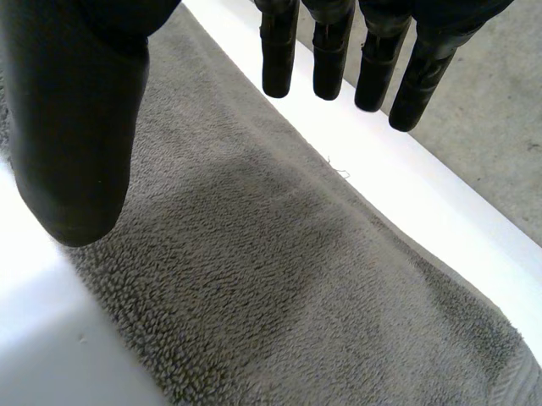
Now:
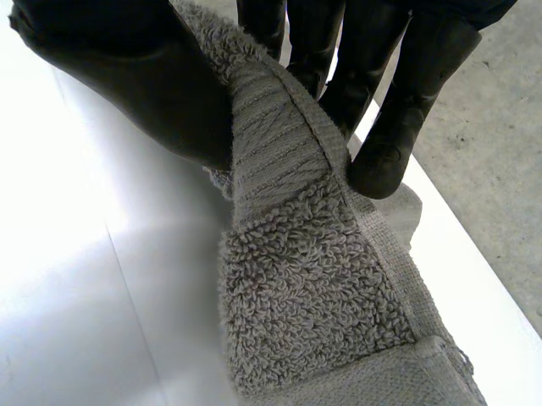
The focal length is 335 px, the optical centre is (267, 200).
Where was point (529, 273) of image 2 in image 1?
[508, 185]
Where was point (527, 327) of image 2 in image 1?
[518, 233]
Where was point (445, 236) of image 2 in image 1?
[430, 172]
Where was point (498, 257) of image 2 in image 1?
[478, 179]
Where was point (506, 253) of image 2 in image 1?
[484, 173]
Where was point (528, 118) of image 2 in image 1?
[473, 48]
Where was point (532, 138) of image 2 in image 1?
[481, 64]
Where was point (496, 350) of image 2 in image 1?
[504, 257]
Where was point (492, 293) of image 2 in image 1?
[483, 211]
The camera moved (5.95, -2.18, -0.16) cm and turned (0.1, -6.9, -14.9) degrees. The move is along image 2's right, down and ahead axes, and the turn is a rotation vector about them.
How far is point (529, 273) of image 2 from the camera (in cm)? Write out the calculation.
In image 1: (508, 185)
Lens distortion: small
With the camera's turn undone = (508, 185) rotated by (-0.1, 6.9, 14.9) degrees = (570, 259)
Parallax in x = 570 - 529 = 41 px
Pixels from centre = 570 - 267 = 303 px
Depth = (focal length * move right - pixels from centre * move ahead) / parallax = (335 * 5.95 - 303 * (-0.16)) / 41 = (1993.25 - (-48.48)) / 41 = 2041.73 / 41 = 49.8 cm
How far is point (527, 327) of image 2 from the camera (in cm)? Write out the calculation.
In image 1: (518, 233)
Lens distortion: small
With the camera's turn undone = (518, 233) rotated by (-0.1, 6.9, 14.9) degrees = (568, 313)
Parallax in x = 568 - 527 = 41 px
Pixels from centre = 568 - 267 = 301 px
Depth = (focal length * move right - pixels from centre * move ahead) / parallax = (335 * 5.95 - 301 * (-0.16)) / 41 = (1993.25 - (-48.16)) / 41 = 2041.41 / 41 = 49.8 cm
